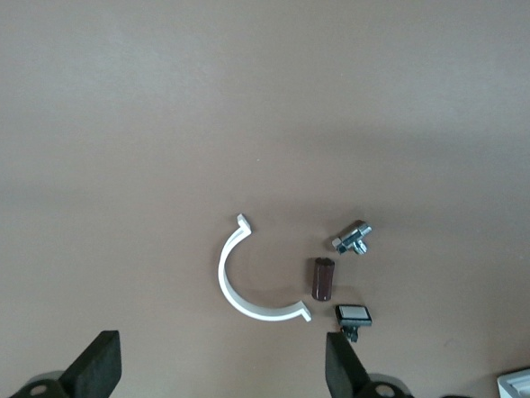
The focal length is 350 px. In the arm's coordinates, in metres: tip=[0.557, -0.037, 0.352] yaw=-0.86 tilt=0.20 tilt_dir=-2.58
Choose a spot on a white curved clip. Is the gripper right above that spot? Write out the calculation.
White curved clip: at (266, 314)
Spot straight below the gripper: (245, 193)
Gap right in the picture ~ 0.031 m
Gap up in the picture ~ -0.193 m
Picture right, in the arm's axes = (cos(yaw), sin(yaw)) = (cos(-0.86), sin(-0.86)) = (0.652, -0.758)
Picture up, in the arm's axes = (-sin(yaw), cos(yaw)) = (0.758, 0.652)
Move = gap right * picture right + gap up * picture up = 0.031 * (0.652, -0.758) + (-0.193) * (0.758, 0.652) = (-0.126, -0.149) m
Goal = tip + move = (0.557, -0.037) + (-0.126, -0.149) = (0.431, -0.186) m
Distance to move = sqrt((-0.126)**2 + (-0.149)**2) = 0.195 m
Lined up (within 0.02 m)? 0.195 >= 0.02, so no
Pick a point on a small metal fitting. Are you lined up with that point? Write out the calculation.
Small metal fitting: at (348, 239)
Spot straight below the gripper: (245, 193)
Gap right in the picture ~ 0.150 m
Gap up in the picture ~ -0.066 m
Picture right, in the arm's axes = (cos(yaw), sin(yaw)) = (cos(-0.86), sin(-0.86)) = (0.652, -0.758)
Picture up, in the arm's axes = (-sin(yaw), cos(yaw)) = (0.758, 0.652)
Move = gap right * picture right + gap up * picture up = 0.150 * (0.652, -0.758) + (-0.066) * (0.758, 0.652) = (0.048, -0.157) m
Goal = tip + move = (0.557, -0.037) + (0.048, -0.157) = (0.605, -0.194) m
Distance to move = sqrt(0.048**2 + (-0.157)**2) = 0.164 m
Lined up (within 0.02 m)? 0.164 >= 0.02, so no
